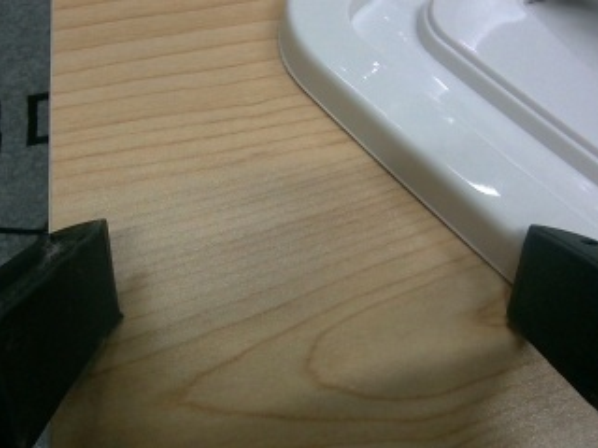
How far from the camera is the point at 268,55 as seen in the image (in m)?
0.14

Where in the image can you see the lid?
(477, 120)

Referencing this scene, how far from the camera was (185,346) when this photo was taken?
9.4cm

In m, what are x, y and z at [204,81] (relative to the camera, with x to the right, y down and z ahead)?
(-0.030, -0.046, 0.128)

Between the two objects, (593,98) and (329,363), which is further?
(593,98)

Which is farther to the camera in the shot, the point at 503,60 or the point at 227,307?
the point at 503,60

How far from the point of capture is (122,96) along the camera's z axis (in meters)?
0.12

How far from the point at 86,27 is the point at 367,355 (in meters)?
0.14

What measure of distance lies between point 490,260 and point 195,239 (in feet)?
0.25

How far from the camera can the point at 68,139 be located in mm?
116

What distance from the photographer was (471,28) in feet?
0.45

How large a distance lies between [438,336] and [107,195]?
0.307 feet

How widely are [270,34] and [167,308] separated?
9.8 cm

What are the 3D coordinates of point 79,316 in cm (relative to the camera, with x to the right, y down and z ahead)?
(-3.9, 1.6, 6.9)

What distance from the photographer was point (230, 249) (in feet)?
0.34

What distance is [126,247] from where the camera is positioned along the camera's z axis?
0.10 m

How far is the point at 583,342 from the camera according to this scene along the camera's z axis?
7.1 cm
